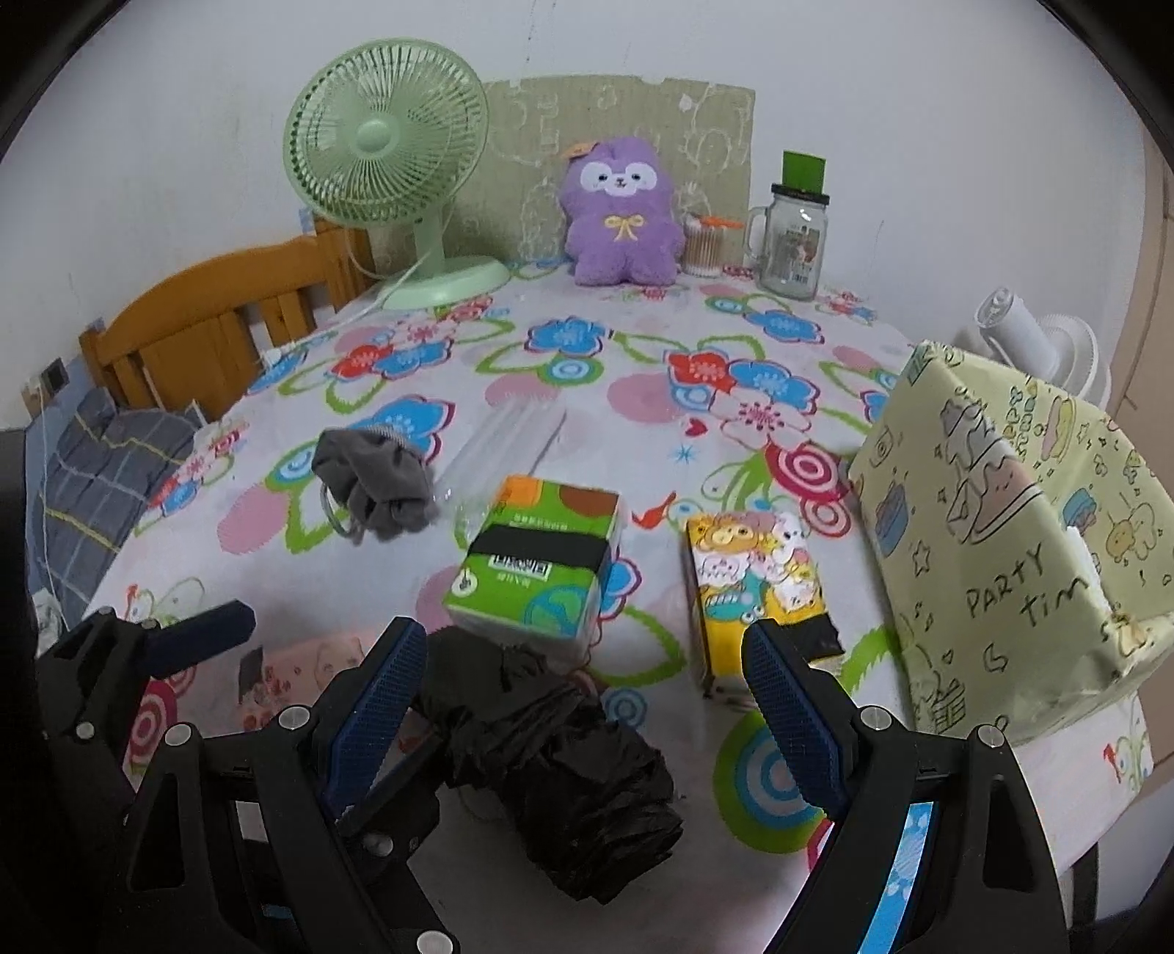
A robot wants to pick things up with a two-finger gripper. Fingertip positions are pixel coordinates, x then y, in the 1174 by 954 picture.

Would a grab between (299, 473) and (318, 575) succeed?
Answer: No

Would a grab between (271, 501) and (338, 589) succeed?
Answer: No

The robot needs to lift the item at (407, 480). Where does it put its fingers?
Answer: [[310, 523], [442, 438]]

